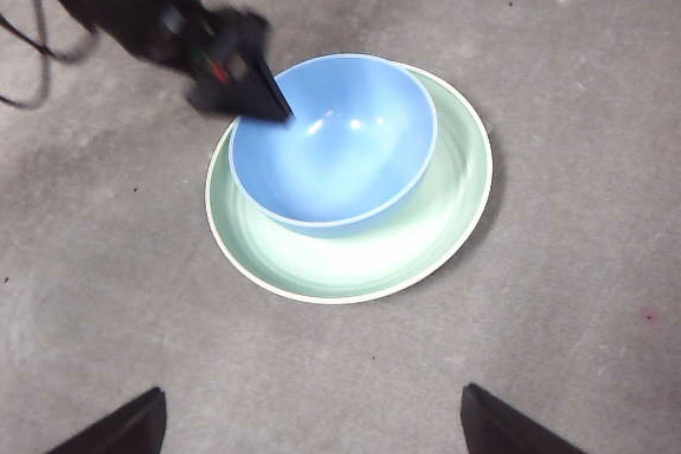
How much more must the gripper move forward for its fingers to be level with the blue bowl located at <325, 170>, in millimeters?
roughly 296 millimeters
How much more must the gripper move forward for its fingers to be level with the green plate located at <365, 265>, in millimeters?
roughly 232 millimeters
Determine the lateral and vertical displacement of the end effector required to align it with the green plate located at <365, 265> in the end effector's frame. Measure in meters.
0.035 meters right, 0.052 meters down
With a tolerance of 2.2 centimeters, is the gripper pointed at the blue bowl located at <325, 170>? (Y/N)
Y
